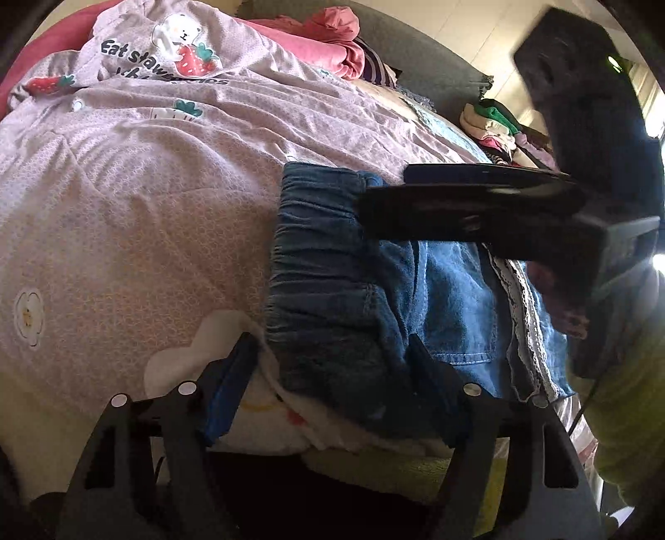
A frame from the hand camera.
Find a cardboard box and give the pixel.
Not in this picture.
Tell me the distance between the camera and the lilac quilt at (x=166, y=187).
12.4 cm.
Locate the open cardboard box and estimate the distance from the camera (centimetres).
No open cardboard box visible.
